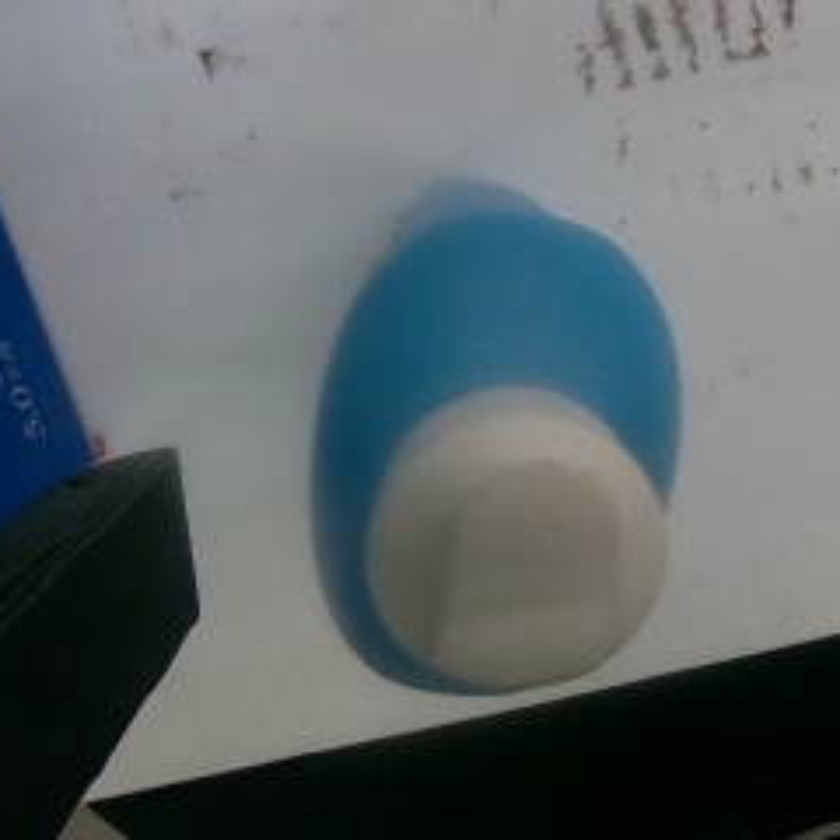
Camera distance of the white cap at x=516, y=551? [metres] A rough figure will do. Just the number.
0.07
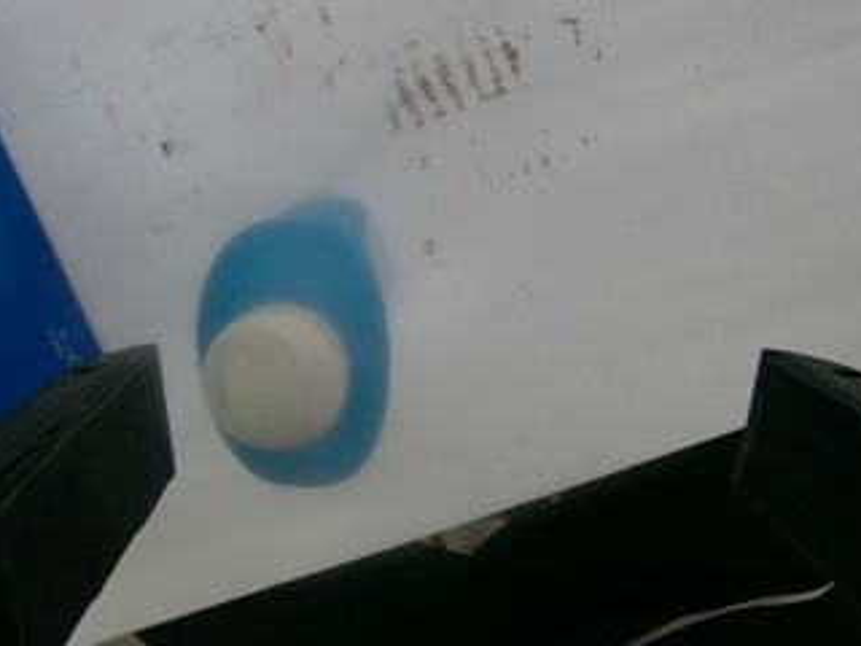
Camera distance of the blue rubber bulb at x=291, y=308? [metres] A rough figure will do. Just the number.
0.13
